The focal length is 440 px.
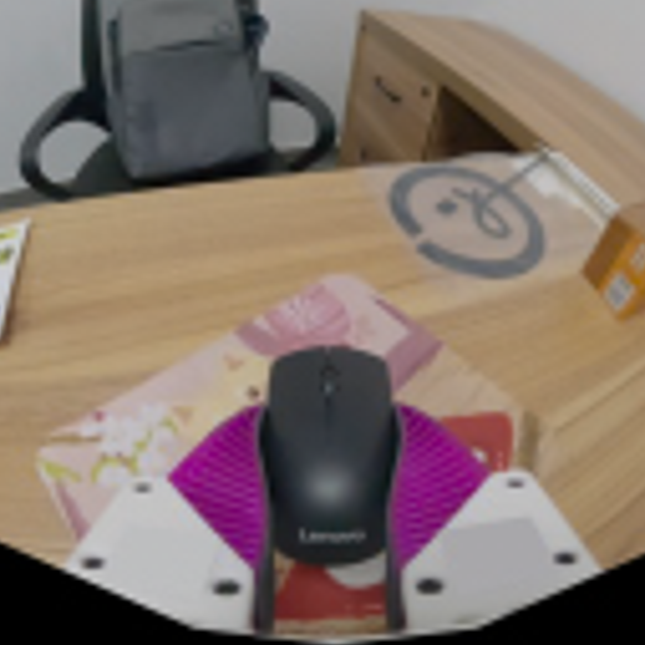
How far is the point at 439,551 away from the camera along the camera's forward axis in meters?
0.082

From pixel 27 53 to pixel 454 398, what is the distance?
58.64 inches

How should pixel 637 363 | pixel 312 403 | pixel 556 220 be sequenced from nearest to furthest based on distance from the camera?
1. pixel 312 403
2. pixel 637 363
3. pixel 556 220

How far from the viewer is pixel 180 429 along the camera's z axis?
0.237m

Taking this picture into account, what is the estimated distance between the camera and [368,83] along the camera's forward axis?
1.017 metres

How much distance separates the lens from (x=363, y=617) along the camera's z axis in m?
0.183

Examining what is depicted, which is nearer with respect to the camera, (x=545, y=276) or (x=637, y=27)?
(x=545, y=276)

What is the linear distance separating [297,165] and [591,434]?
774 millimetres

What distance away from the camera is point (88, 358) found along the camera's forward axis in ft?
0.843

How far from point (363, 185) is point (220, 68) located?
1.889 feet

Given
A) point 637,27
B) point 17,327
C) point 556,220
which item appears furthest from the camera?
point 637,27

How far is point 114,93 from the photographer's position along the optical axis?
740 millimetres

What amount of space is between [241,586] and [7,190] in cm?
174.8

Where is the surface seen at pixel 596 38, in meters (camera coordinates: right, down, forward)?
(0.703, -0.683, 0.786)

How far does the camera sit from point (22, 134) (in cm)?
115.8

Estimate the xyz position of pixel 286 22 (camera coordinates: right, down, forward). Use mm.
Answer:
(-123, -946, 1186)

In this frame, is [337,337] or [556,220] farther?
[556,220]

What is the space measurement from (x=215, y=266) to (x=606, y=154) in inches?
24.23

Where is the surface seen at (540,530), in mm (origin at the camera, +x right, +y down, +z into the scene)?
(47, 49, 81)

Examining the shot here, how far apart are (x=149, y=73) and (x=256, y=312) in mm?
700

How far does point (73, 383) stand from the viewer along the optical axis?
244 mm

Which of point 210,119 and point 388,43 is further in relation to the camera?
point 388,43

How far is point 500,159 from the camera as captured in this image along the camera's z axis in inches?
18.68
